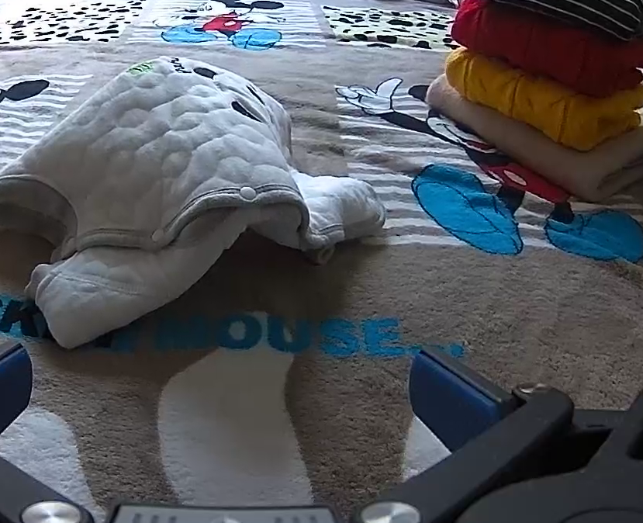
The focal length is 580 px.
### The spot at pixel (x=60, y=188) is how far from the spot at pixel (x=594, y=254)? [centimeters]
40.5 centimeters

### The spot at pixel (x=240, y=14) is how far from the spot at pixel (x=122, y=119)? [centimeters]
67.4 centimeters

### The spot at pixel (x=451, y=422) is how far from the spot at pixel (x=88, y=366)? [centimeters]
24.9 centimeters

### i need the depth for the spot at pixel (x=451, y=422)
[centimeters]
11.6 centimeters

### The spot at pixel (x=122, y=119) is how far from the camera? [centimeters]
35.9 centimeters

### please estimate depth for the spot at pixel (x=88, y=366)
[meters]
0.306 meters

